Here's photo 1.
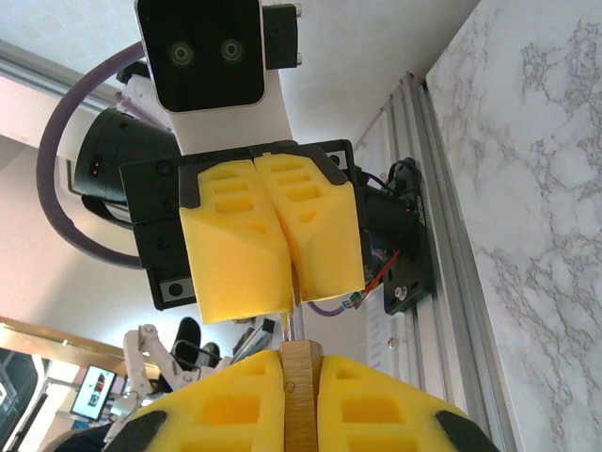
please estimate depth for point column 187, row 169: around 128 millimeters
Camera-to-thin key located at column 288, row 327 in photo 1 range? around 90 millimeters
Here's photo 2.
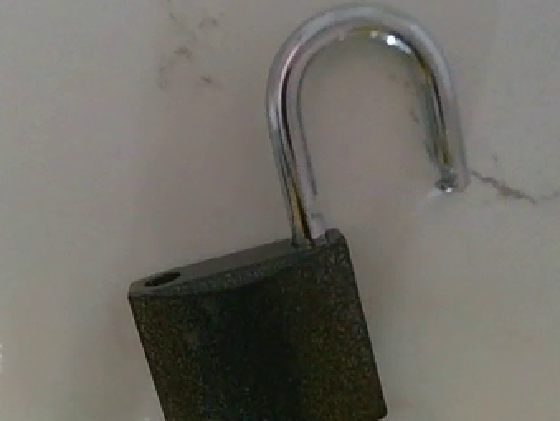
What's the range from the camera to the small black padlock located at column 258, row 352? around 89 millimeters
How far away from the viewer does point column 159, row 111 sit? around 95 millimeters
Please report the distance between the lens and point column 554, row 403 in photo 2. around 106 millimeters
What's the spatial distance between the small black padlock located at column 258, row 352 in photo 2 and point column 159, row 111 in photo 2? around 38 millimeters
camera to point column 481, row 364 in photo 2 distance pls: around 104 millimeters
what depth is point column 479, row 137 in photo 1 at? around 355 millimeters
